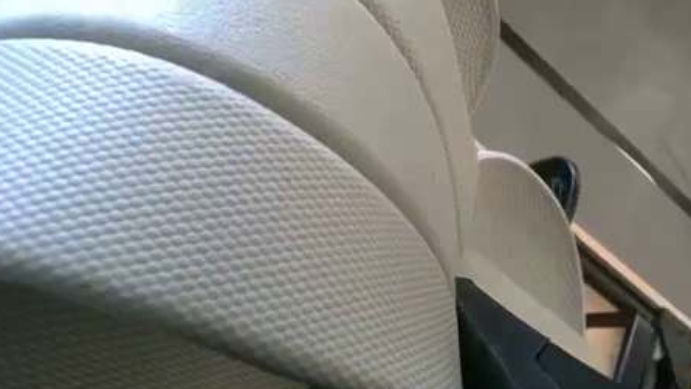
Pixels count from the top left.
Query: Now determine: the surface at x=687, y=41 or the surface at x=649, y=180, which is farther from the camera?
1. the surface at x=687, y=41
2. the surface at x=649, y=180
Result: 1
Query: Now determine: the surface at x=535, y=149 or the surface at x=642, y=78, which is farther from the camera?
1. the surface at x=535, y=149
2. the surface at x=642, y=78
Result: 2
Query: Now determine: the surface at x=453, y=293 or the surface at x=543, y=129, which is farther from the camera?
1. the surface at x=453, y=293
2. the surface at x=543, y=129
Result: 2
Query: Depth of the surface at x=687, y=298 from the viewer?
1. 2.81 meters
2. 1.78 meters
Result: 2
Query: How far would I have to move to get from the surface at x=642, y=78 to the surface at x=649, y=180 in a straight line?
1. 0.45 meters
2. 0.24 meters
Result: 1
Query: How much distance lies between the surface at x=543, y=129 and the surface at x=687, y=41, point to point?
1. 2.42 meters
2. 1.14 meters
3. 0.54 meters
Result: 2
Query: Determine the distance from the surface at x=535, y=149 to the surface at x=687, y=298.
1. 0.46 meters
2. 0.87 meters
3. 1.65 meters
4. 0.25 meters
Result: 2
